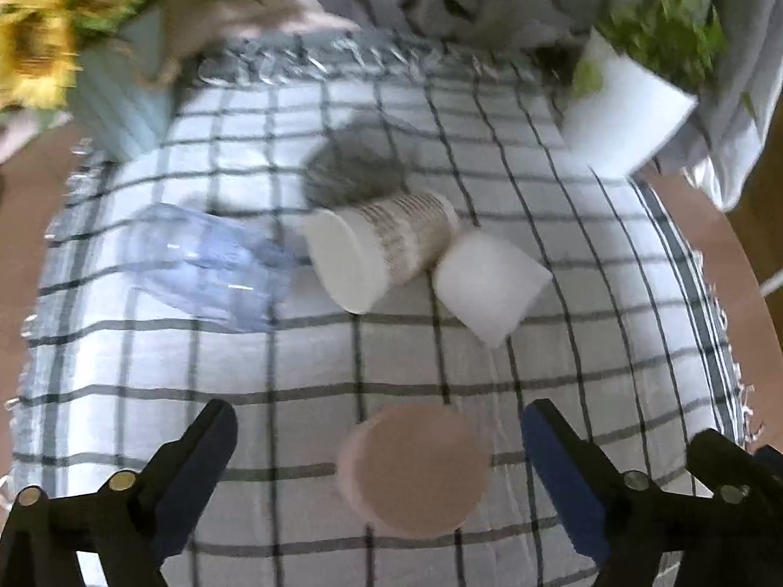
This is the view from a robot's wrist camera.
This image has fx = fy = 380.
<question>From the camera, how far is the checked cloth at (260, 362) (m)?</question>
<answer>0.256 m</answer>
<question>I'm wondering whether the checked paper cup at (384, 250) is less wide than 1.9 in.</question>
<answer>No</answer>
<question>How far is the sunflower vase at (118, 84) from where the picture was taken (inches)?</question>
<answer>9.6 in</answer>
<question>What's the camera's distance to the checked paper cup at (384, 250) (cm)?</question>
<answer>22.9 cm</answer>
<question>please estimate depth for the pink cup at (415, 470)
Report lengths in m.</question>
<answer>0.138 m</answer>
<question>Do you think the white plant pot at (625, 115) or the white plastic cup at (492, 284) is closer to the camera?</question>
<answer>The white plastic cup</answer>
